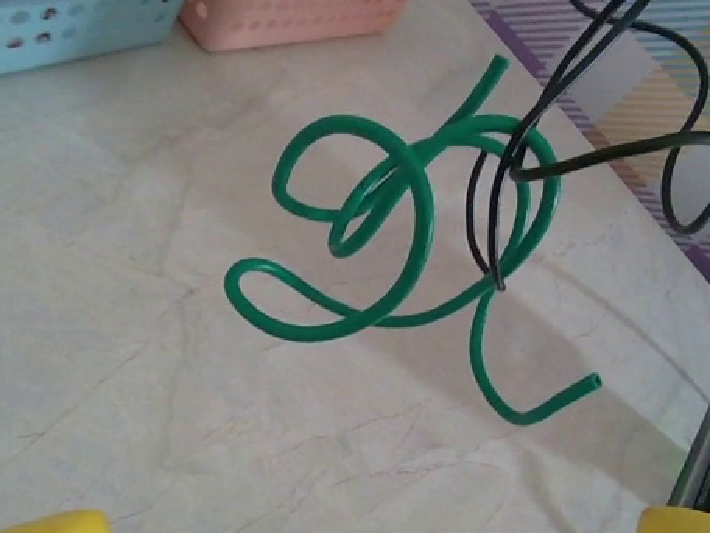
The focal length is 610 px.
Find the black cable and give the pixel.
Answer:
[611, 91]

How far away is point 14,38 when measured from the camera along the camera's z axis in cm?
29.6

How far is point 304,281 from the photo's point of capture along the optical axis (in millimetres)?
334

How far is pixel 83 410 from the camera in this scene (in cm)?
24.6

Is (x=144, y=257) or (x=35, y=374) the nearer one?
(x=35, y=374)

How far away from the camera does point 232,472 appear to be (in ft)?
0.861

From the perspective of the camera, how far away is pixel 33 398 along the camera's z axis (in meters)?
0.240

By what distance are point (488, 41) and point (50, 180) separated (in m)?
0.474

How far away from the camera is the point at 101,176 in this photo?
1.023 feet

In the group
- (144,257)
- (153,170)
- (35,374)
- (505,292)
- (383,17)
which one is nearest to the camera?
(35,374)

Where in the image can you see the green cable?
[422, 247]

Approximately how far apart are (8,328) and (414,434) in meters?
0.199

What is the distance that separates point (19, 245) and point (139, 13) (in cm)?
15.0

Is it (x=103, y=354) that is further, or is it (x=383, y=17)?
(x=383, y=17)

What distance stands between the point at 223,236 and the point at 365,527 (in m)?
0.165

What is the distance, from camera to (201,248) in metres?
0.319

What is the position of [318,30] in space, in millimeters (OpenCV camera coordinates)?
(-26, -170, 456)

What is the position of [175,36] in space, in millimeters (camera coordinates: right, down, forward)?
(-112, -143, 395)

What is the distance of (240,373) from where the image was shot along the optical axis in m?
0.290
